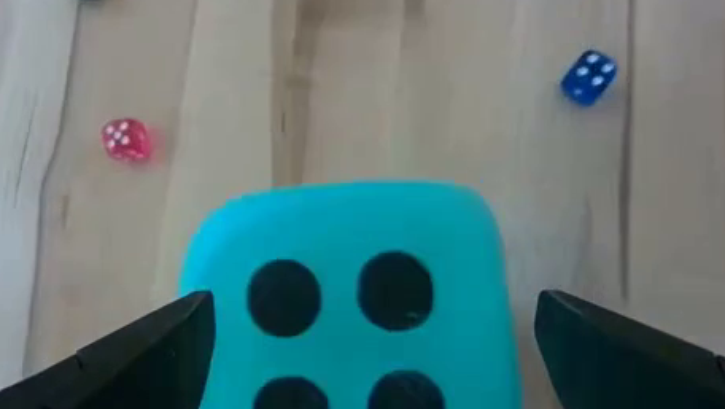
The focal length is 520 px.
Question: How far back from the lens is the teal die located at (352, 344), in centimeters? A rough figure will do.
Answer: 11 cm

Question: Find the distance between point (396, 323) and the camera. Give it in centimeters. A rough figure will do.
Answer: 11 cm

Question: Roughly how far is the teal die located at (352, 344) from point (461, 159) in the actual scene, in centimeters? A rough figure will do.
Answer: 11 cm

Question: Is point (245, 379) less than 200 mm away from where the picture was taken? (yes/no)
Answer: Yes

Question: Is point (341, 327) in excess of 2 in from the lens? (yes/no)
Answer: Yes

